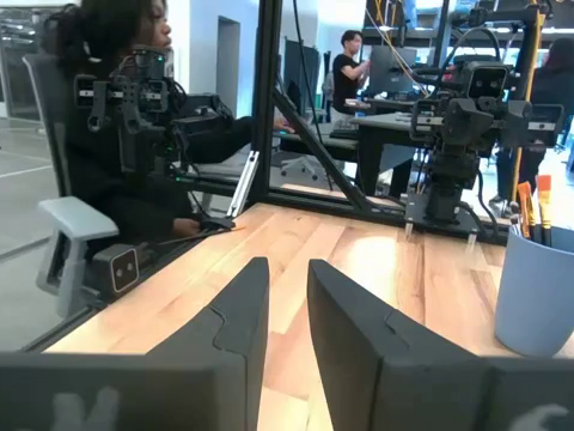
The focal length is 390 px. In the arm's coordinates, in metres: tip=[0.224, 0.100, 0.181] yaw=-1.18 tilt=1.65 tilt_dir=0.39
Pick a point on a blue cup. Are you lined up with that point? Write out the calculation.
Blue cup: pixel (553, 279)
Where the gripper would land if it went straight down: below the image
Gap right in the image ≈ 0.270 m
Gap up in the image ≈ 0.226 m
Image right, in the arm's axes = (cos(yaw), sin(yaw)) = (cos(-1.18), sin(-1.18)) = (0.381, -0.925)
Image up, in the arm's axes = (-sin(yaw), cos(yaw)) = (0.925, 0.381)
Move = gap right × image right + gap up × image up = 0.270 × (0.381, -0.925) + 0.226 × (0.925, 0.381) = (0.312, -0.164) m
New position = tip + move = (0.224, 0.100) + (0.312, -0.164) = (0.536, -0.064) m
Length of the move = √(0.312² + (-0.164)²) = 0.352 m
Lined up (within 0.02 m)? 0.352 ≥ 0.02, so no
